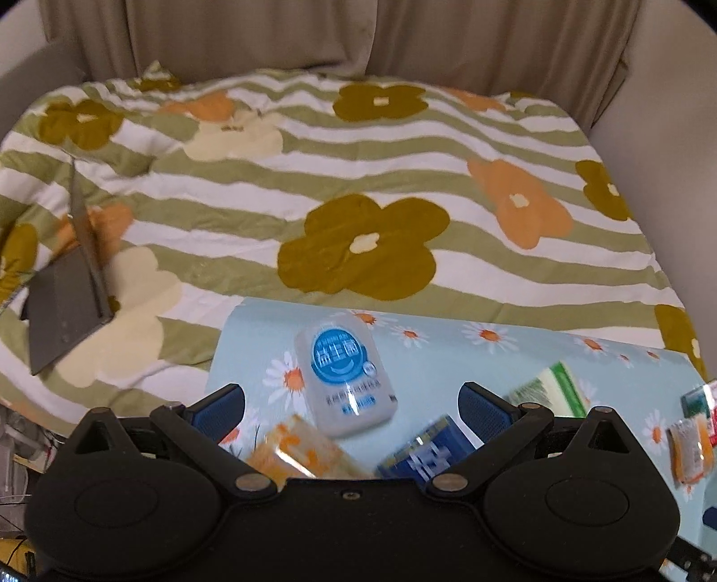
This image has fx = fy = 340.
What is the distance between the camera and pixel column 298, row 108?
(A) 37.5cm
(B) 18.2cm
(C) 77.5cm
(C)

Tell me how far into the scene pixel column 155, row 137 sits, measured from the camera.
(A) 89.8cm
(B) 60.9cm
(B)

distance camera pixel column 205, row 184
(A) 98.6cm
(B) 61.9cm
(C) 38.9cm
(B)

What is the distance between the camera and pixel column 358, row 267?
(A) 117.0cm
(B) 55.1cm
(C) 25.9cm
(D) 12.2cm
(B)

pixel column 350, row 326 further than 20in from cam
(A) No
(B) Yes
(A)

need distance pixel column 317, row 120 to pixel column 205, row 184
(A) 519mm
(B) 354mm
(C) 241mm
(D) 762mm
(B)

